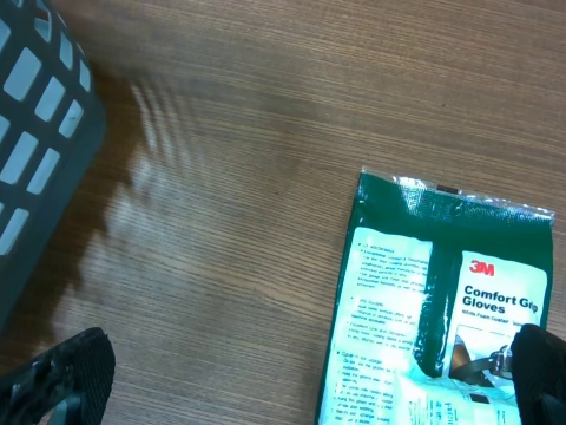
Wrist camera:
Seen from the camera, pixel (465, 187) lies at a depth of 26.4 centimetres.
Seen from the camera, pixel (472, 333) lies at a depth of 22.7 centimetres.
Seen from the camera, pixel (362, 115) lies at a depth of 28.1 centimetres.
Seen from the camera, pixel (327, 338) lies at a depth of 24.6 centimetres.
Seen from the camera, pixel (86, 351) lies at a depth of 8.5 centimetres.
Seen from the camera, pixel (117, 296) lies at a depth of 26.0 centimetres.
